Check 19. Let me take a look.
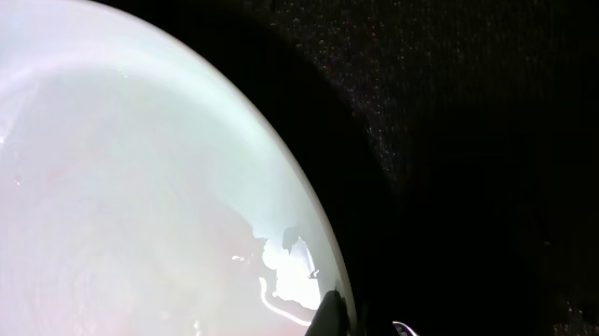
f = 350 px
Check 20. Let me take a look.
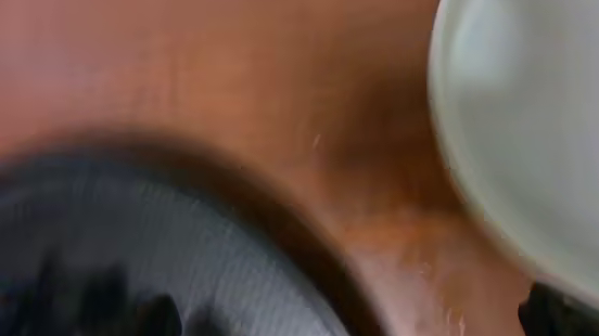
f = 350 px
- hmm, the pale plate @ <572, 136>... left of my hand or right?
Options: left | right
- right
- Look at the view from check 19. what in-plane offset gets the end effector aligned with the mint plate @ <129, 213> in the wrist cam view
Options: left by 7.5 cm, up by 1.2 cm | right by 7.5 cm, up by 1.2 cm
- left by 7.5 cm, up by 1.2 cm
